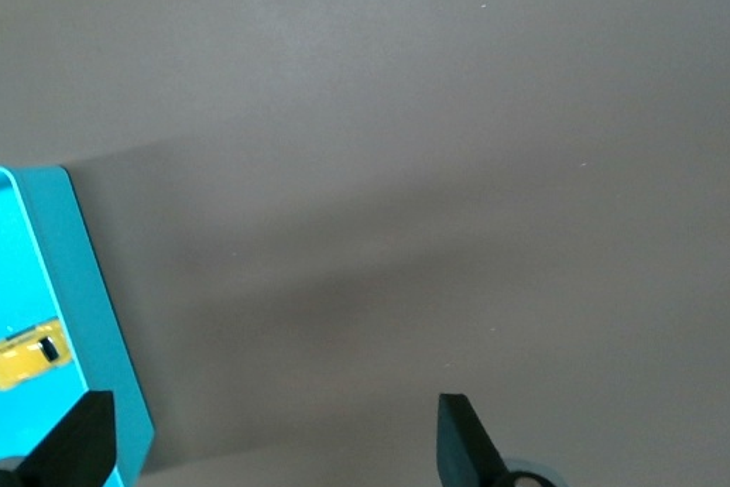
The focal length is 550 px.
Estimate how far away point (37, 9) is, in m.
0.497
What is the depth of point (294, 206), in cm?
52.2
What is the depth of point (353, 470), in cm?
57.1
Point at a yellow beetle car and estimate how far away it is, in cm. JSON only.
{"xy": [37, 349], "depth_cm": 52.5}
